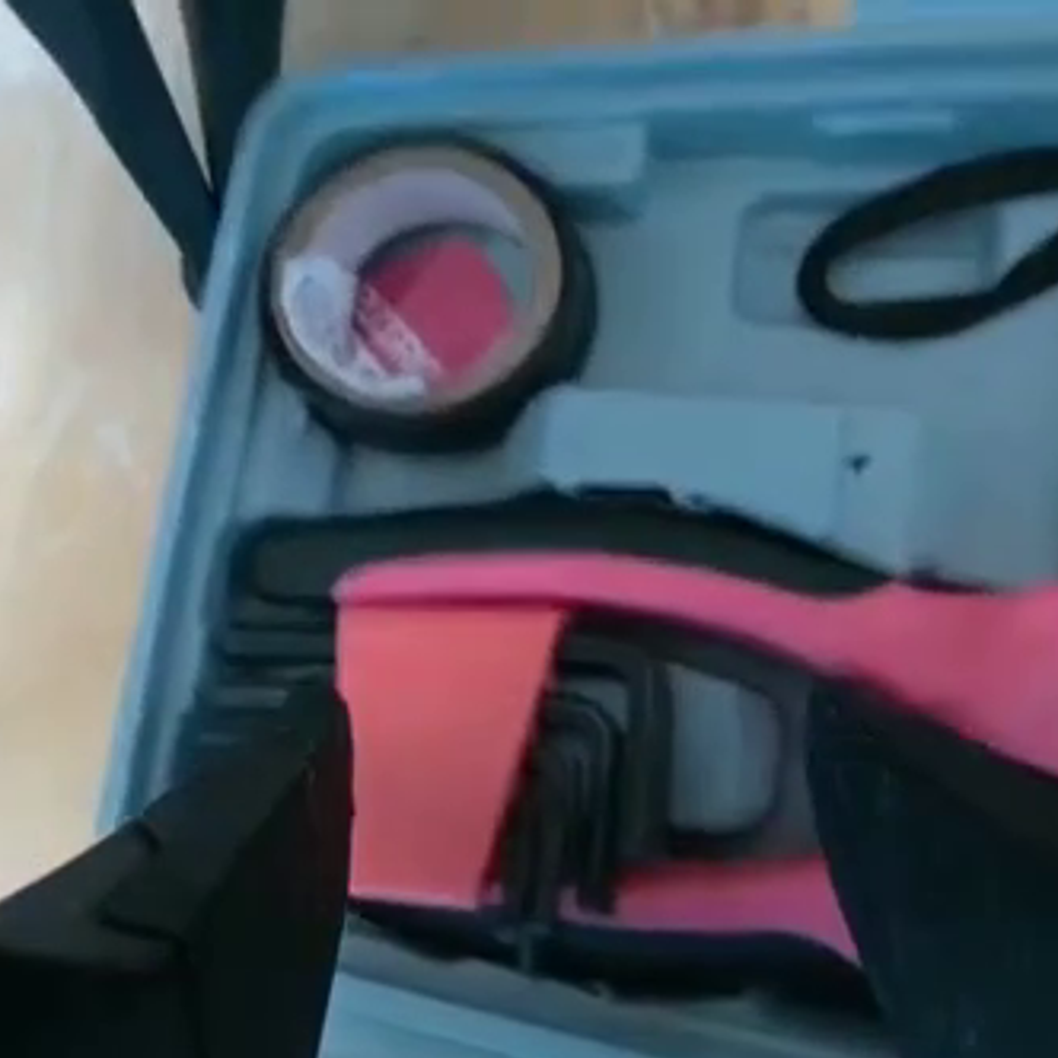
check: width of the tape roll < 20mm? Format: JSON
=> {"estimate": false}
